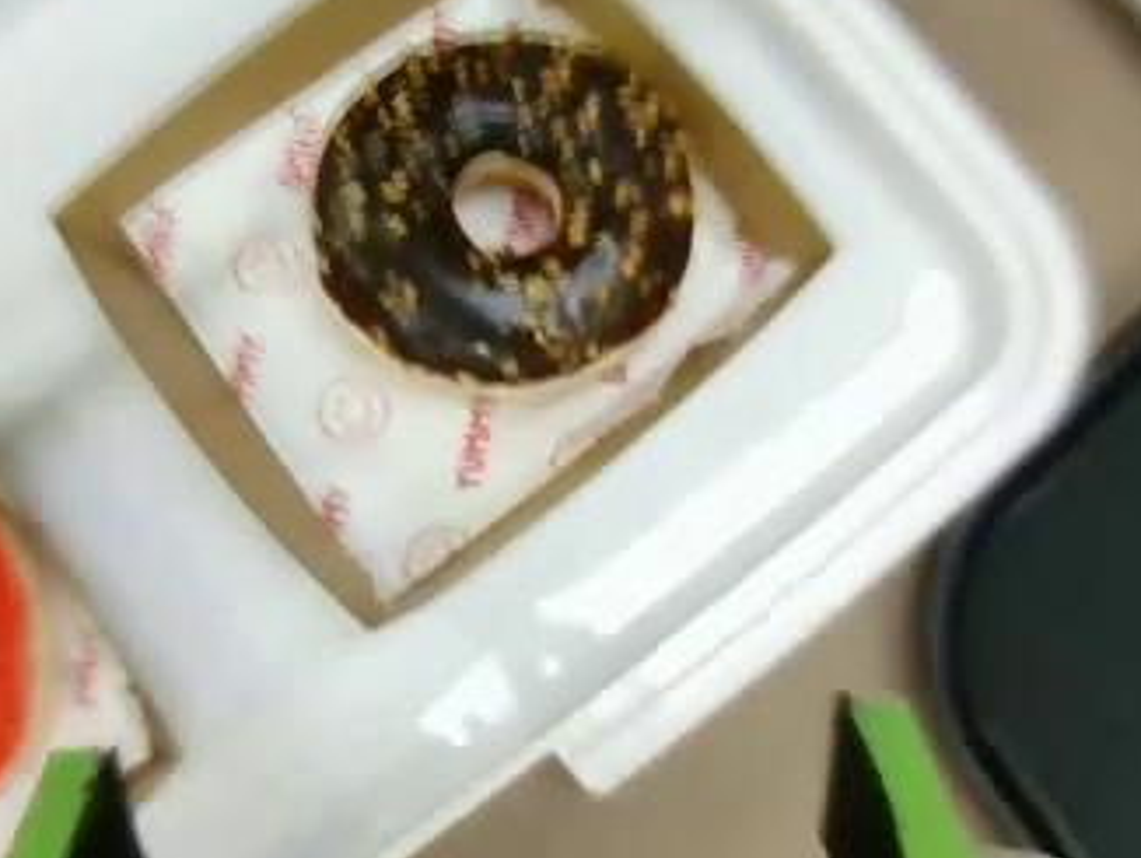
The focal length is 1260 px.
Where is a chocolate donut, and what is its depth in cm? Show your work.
Pixel: (530, 110)
Opposite edges: (316, 211), (691, 211)
Apparent span = 691 - 316 = 375 px
Physical span ≈ 8.8 cm
Depth = focal length * physical span / apparent span = 1260 * 8.8 / 375 = 29.6 cm
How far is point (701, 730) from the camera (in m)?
0.306
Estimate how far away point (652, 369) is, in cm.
31.2
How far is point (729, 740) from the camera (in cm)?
30.5
